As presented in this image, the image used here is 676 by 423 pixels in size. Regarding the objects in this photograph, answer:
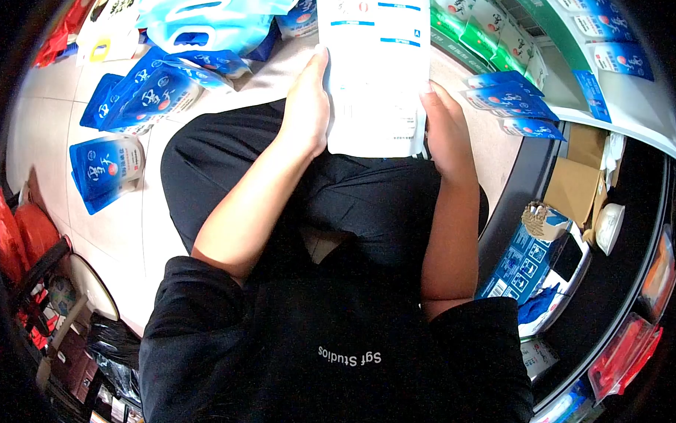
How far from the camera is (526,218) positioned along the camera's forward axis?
38.6 cm

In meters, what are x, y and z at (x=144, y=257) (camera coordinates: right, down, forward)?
(-0.589, 0.132, 0.494)

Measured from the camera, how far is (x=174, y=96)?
30.2 centimetres

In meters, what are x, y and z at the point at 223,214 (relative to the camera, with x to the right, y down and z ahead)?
(-0.130, 0.003, 0.236)

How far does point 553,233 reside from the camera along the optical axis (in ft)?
0.984

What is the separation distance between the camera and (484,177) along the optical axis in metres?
0.540

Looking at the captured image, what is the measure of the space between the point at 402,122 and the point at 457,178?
8.5 cm

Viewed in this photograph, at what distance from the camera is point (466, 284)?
27.3 cm

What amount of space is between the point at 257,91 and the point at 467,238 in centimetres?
45.7

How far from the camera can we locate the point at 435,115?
0.199 meters

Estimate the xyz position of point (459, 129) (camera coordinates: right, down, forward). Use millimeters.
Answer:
(126, -86, 201)

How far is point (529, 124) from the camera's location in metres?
0.386

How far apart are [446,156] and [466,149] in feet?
0.086

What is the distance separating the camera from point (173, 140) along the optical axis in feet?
0.781

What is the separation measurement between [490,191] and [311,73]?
0.602 meters

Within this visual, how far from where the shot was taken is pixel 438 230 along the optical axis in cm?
27.5
